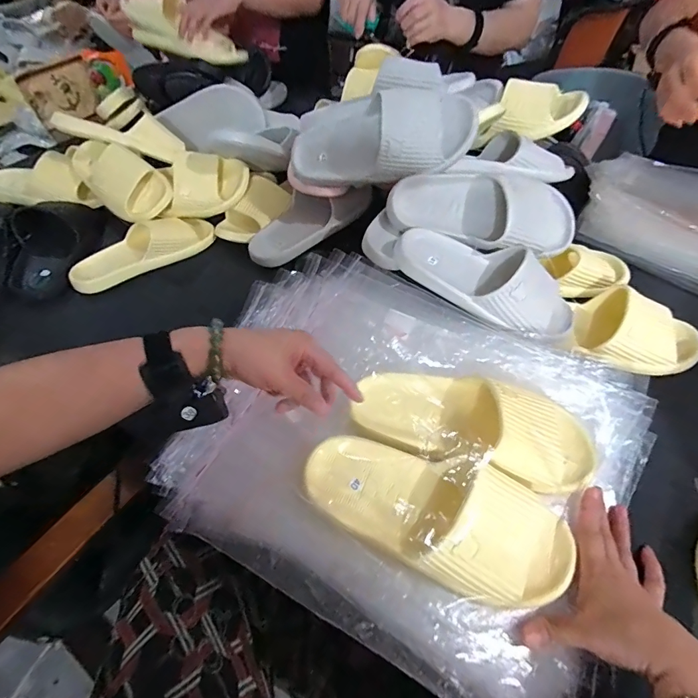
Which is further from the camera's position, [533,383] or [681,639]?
[533,383]

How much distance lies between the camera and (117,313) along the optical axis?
26.64 inches

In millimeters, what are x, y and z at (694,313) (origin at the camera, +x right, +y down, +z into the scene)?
(538, -55, 621)

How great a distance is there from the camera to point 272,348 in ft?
1.233

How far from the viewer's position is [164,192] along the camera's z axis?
2.257 ft

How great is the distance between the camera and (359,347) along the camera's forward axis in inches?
19.21

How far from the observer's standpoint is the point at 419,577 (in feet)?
1.196

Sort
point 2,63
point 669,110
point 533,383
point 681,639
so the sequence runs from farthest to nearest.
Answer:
1. point 2,63
2. point 669,110
3. point 533,383
4. point 681,639

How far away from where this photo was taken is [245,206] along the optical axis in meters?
0.719

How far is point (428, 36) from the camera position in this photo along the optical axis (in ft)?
2.524

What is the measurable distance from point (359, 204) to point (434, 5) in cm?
41.3

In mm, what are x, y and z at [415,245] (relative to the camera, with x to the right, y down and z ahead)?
(91, -142, 548)

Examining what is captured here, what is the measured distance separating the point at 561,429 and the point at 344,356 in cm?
24.8

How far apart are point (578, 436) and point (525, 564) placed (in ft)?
0.484

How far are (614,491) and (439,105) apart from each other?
0.535 m

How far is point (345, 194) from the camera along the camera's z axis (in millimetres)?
668

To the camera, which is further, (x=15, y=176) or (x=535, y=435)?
(x=15, y=176)

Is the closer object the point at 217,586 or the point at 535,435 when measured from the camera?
the point at 535,435

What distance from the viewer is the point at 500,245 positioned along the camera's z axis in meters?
0.547

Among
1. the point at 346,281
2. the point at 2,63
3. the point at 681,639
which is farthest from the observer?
the point at 2,63

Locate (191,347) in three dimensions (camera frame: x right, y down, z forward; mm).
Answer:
(-140, -1, 354)

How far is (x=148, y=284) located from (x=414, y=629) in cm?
63.0

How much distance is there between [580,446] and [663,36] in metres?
0.717
